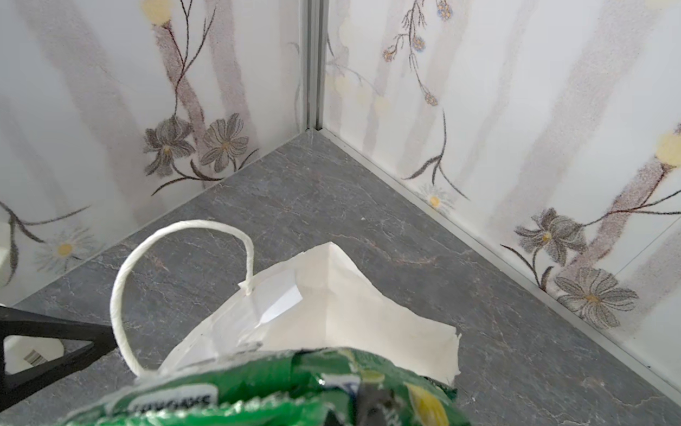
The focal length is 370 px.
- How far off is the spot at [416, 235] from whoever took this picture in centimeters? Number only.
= 63.3
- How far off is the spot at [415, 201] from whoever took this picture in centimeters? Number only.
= 69.1
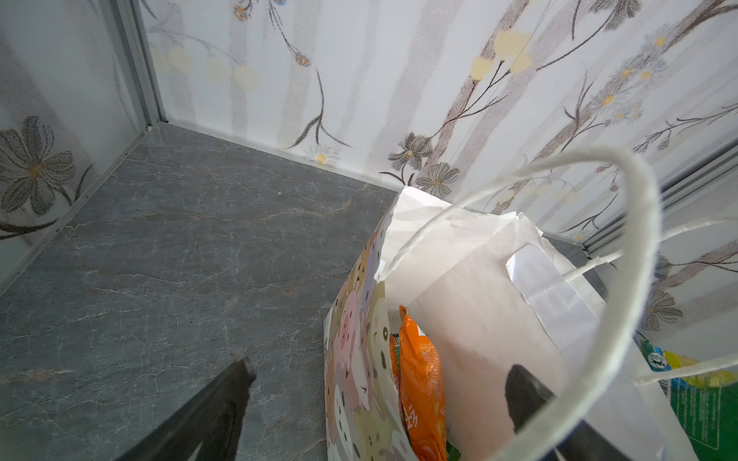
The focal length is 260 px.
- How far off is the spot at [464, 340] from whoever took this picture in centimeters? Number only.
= 29.9
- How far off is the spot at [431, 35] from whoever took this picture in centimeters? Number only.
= 42.8
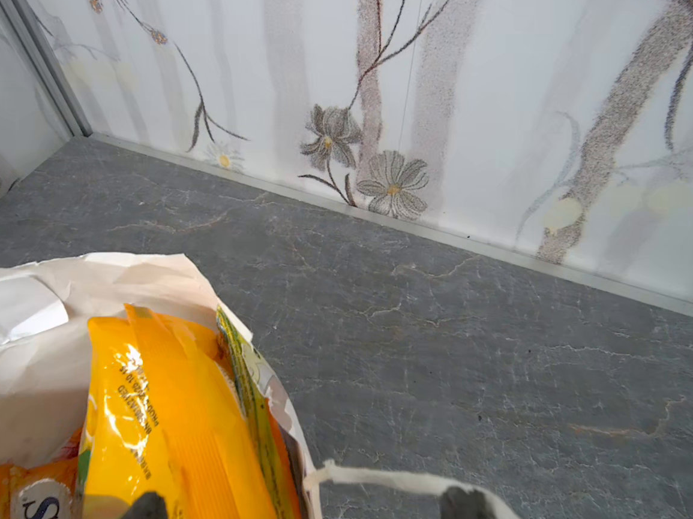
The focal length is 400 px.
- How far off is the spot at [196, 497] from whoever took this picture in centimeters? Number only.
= 15.7
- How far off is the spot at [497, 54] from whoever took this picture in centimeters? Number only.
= 44.0
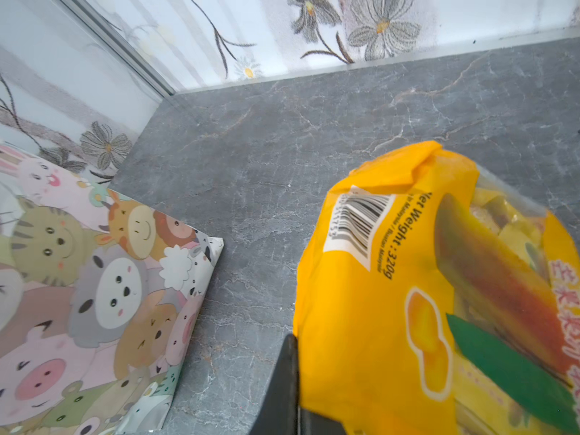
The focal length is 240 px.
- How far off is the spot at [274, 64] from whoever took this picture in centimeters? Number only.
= 47.1
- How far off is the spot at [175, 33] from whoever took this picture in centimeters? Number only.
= 50.8
